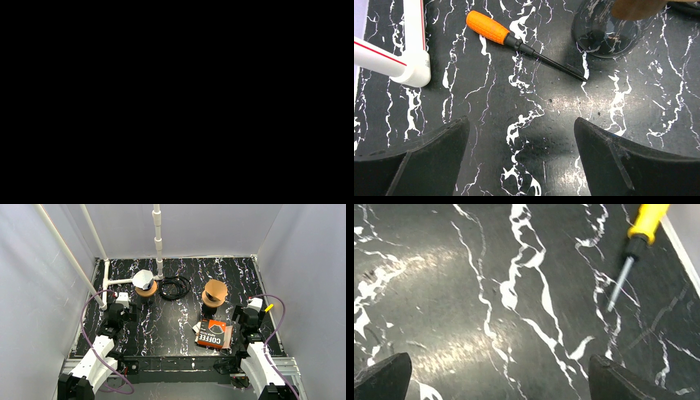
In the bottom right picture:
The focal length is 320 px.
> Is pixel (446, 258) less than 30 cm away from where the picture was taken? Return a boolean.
true
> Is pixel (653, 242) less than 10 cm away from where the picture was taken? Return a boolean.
false
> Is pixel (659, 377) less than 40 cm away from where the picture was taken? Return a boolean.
true
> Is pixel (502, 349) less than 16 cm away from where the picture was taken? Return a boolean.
false
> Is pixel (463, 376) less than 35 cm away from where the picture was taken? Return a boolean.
true
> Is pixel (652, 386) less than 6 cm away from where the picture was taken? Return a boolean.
false
